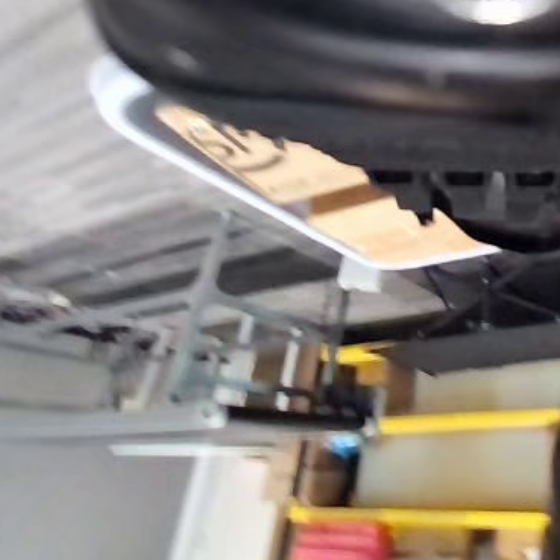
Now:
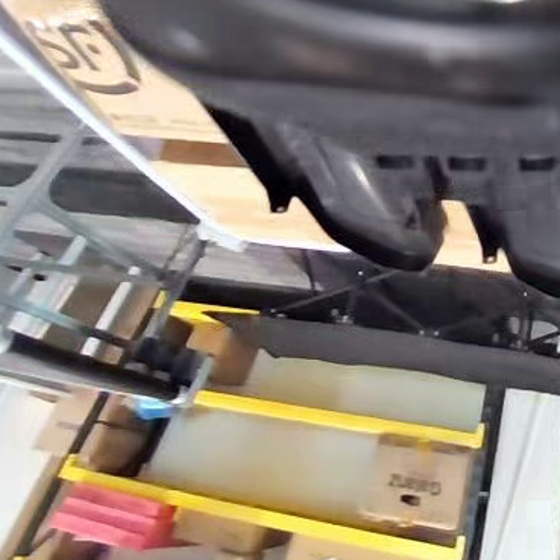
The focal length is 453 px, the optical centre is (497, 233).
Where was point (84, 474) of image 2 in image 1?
[306, 511]
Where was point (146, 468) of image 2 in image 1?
[355, 496]
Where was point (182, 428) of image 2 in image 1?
[374, 457]
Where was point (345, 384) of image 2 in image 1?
[500, 385]
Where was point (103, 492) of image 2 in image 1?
[327, 523]
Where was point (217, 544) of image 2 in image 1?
[433, 549]
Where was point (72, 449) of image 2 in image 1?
[291, 494]
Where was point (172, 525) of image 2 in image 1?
[391, 540]
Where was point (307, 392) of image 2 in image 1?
[468, 400]
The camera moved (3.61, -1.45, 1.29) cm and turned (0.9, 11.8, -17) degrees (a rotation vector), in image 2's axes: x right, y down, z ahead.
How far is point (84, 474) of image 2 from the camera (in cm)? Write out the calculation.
In image 1: (306, 511)
Lens distortion: small
Corrected for the turn = (306, 511) rotated by (-0.9, -11.8, 17) degrees = (92, 468)
Parallax in x = 92 − 84 = 8 px, too small to triangulate
Estimated depth ≈ 137.8 cm
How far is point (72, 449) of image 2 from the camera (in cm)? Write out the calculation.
In image 1: (291, 494)
Lens distortion: small
Corrected for the turn = (291, 494) rotated by (-0.9, -11.8, 17) degrees = (79, 445)
Parallax in x = 79 − 72 = 7 px, too small to triangulate
Estimated depth ≈ 143.1 cm
